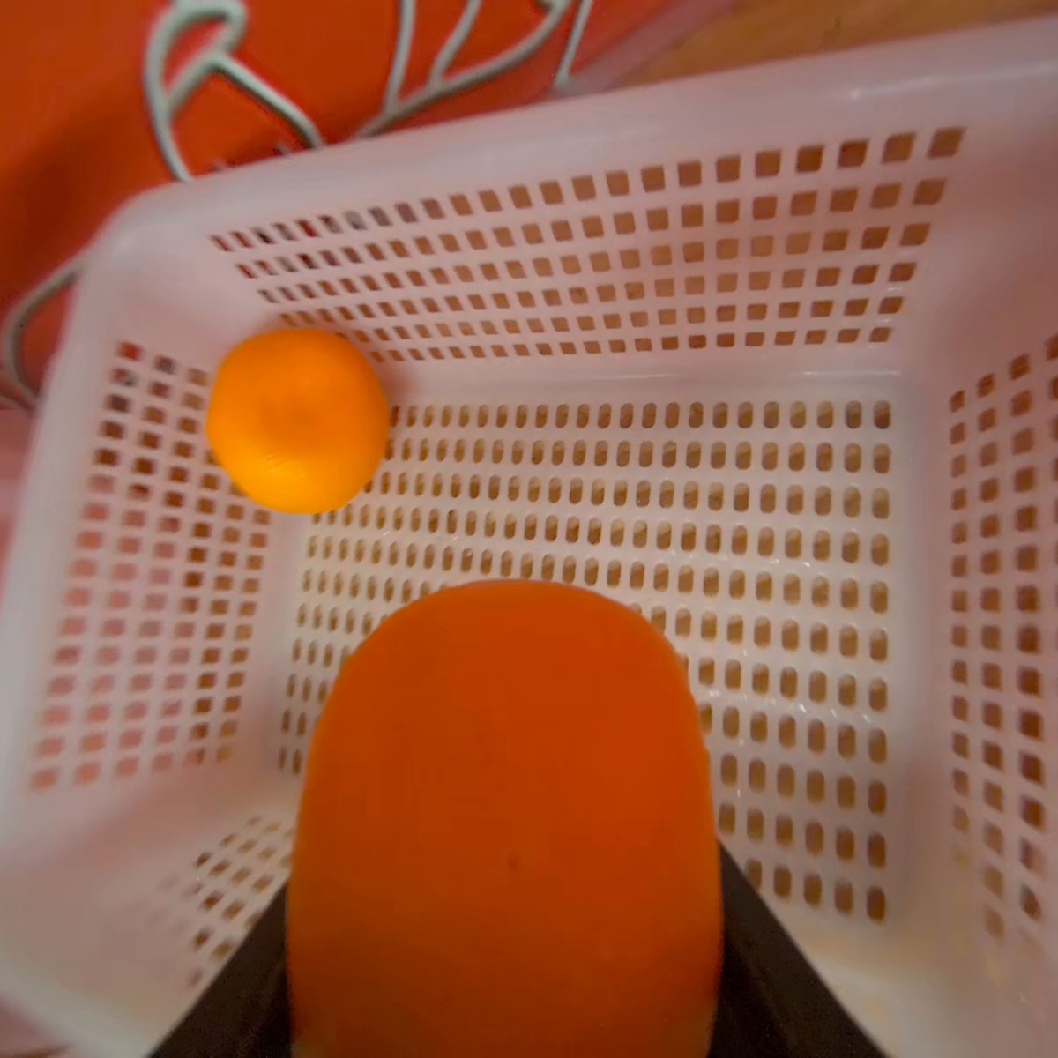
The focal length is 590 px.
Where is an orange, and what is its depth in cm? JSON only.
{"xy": [509, 890], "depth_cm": 6.4}
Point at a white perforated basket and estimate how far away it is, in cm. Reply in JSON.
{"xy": [796, 336], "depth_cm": 21.7}
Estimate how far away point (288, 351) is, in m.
0.24
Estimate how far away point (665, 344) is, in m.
0.24
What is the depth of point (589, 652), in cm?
7.5
